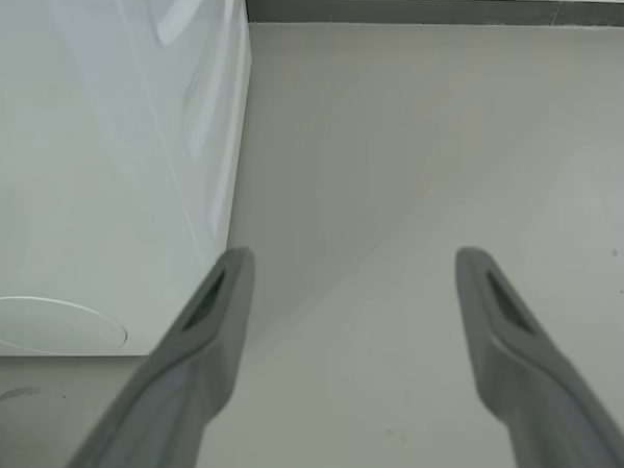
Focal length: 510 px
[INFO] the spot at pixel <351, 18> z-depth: 831 mm
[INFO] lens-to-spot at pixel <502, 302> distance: 93 mm
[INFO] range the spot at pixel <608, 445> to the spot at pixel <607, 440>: 1 mm
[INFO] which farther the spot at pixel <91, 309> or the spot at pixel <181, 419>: The spot at pixel <91, 309>
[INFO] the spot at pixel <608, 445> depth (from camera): 66 mm
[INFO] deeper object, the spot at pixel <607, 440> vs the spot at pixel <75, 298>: The spot at pixel <75, 298>
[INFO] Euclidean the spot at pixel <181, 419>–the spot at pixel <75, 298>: 339 mm
